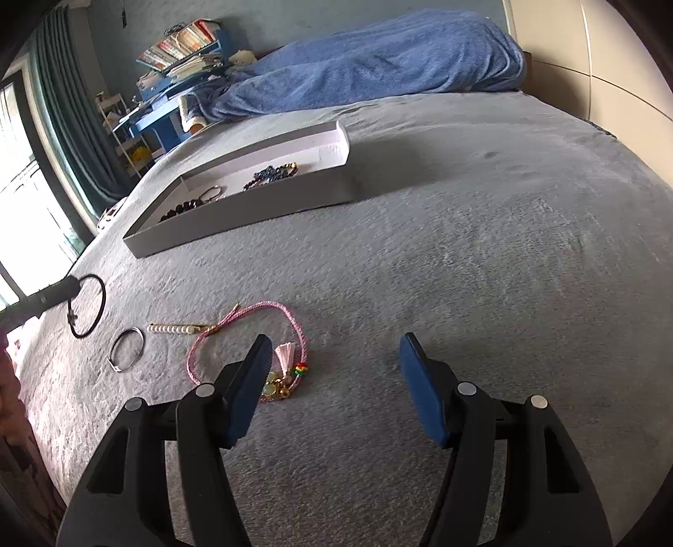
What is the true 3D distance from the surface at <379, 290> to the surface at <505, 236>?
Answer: 10.6 cm
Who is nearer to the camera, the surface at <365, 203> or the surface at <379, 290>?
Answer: the surface at <379, 290>
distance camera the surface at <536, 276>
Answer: 12.9 cm
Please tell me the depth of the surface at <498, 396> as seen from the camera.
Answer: 9.2 cm
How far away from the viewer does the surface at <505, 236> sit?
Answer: 15.9 cm
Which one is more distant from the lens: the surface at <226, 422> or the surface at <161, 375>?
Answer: the surface at <161, 375>
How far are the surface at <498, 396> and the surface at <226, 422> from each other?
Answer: 11.1 cm
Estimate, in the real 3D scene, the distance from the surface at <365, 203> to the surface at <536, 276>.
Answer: 15.4 cm
